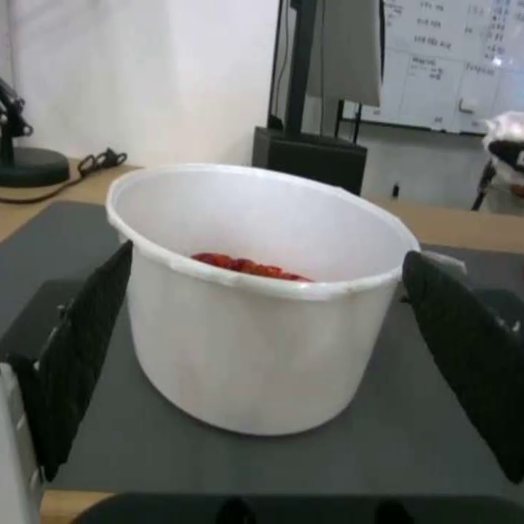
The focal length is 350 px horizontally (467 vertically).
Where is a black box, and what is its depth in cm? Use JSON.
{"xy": [323, 159], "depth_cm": 64.9}
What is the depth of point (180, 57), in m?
0.73
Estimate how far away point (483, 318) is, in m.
0.08
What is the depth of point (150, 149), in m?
0.77
